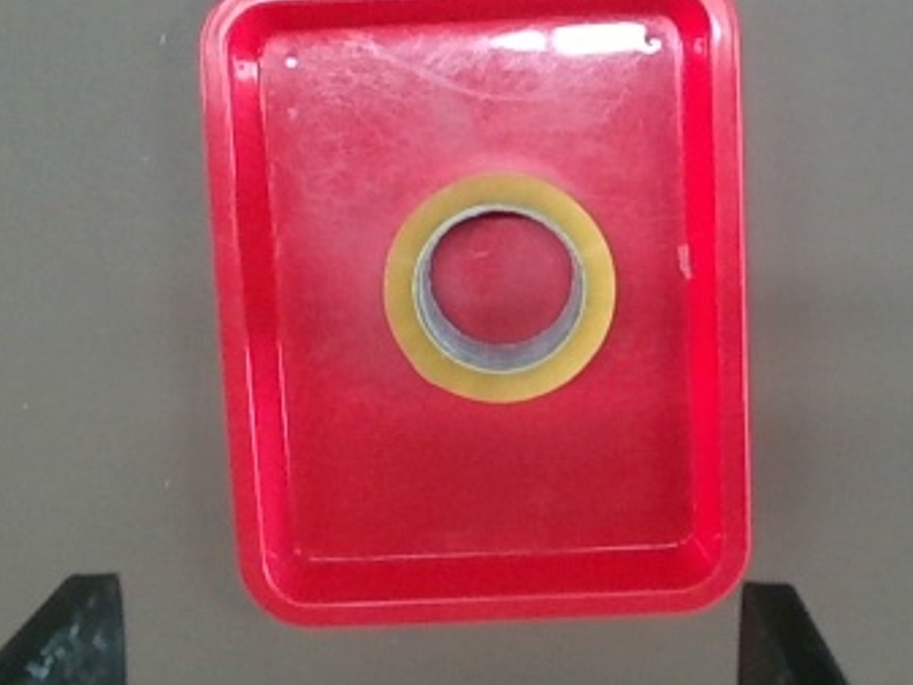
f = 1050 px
In camera coordinates, the tape at (489, 372) has a depth of 51 centimetres.
The forward distance from the fingertips along the approach axis to the red tray at (483, 477) is 39 centimetres.
